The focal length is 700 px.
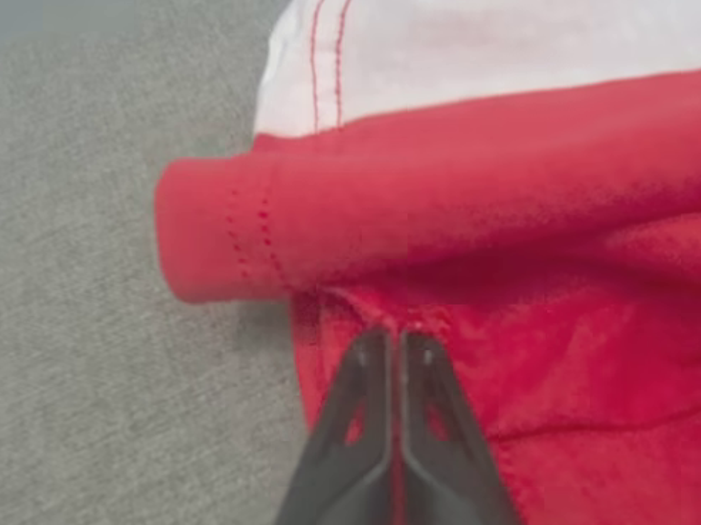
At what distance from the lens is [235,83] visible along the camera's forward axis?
0.17 m

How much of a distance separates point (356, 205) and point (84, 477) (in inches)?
2.49

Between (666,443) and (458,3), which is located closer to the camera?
(666,443)

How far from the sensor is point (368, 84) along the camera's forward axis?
129mm

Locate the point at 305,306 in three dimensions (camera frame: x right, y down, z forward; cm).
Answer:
(-0.7, 0.7, 11.3)

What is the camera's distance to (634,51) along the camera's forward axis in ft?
0.38

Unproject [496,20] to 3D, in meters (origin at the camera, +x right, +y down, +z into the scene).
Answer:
(0.027, -0.044, 0.127)

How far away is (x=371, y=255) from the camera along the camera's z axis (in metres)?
0.09

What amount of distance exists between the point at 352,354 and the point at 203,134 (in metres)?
0.08

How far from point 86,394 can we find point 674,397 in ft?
0.31

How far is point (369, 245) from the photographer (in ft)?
0.31

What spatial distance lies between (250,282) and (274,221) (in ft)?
0.03

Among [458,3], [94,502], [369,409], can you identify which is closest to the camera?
[369,409]

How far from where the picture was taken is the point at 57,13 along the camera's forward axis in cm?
21.8

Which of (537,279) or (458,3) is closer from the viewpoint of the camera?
(537,279)

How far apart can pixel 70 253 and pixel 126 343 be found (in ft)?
0.09

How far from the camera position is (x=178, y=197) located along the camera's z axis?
0.330 ft

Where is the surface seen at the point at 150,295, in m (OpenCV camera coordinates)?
(-0.037, 0.006, 0.132)

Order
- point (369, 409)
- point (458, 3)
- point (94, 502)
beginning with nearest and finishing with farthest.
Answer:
point (369, 409) → point (94, 502) → point (458, 3)

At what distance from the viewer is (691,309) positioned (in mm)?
92

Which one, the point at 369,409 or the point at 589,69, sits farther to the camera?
the point at 589,69

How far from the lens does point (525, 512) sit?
0.09 meters

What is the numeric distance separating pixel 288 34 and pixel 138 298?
5.8cm
